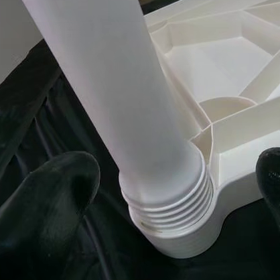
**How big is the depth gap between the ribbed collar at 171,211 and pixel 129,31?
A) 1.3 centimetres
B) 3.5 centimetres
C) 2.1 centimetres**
B) 3.5 centimetres

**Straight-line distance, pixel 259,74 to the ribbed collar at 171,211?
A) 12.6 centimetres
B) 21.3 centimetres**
A) 12.6 centimetres

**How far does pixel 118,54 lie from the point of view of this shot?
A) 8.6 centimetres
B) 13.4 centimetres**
A) 8.6 centimetres

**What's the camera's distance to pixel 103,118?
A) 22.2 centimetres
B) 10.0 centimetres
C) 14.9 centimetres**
B) 10.0 centimetres

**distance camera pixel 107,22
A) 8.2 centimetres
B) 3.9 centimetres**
A) 8.2 centimetres

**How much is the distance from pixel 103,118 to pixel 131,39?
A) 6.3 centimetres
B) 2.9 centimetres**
B) 2.9 centimetres

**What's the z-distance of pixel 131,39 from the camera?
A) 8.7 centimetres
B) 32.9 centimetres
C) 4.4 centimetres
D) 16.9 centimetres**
A) 8.7 centimetres

